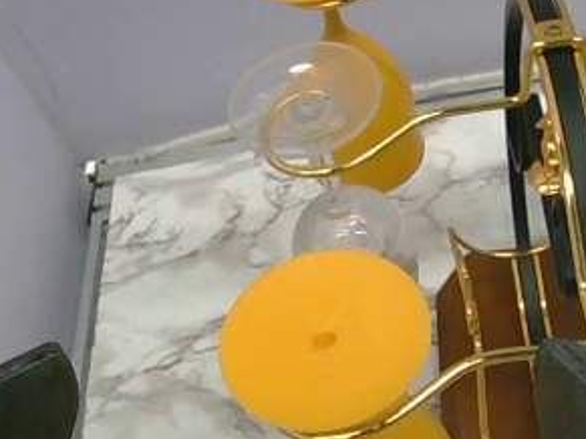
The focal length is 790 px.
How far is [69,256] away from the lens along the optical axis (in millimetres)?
739

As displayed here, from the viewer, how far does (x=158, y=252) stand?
27.22 inches

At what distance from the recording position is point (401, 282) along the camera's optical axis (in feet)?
0.914

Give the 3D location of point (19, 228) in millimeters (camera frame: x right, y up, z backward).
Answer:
(-224, -8, -663)

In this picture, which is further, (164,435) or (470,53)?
(470,53)

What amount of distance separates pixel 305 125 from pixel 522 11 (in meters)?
0.107

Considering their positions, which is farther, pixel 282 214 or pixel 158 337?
pixel 282 214

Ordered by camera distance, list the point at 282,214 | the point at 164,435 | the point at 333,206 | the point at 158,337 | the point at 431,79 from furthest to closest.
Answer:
the point at 431,79, the point at 282,214, the point at 158,337, the point at 164,435, the point at 333,206

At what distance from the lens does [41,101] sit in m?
0.741

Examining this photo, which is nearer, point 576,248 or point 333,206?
point 576,248

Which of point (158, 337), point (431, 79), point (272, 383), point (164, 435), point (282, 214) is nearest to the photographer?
point (272, 383)

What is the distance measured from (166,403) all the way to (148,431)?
2.5cm

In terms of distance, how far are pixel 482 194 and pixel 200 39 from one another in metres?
0.275

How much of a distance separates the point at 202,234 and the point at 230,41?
16.9 cm

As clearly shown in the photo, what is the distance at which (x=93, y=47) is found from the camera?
2.294ft

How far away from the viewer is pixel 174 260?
2.232 feet

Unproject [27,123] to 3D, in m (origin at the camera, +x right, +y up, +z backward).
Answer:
(-0.233, 0.083, -0.714)

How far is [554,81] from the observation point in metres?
0.307

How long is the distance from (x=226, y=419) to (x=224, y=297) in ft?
0.353

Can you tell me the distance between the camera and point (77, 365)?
65.4 cm

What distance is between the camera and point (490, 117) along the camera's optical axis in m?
0.688

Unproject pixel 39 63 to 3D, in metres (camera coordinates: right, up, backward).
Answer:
(-0.221, 0.136, -0.711)

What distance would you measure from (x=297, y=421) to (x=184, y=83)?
0.524 m
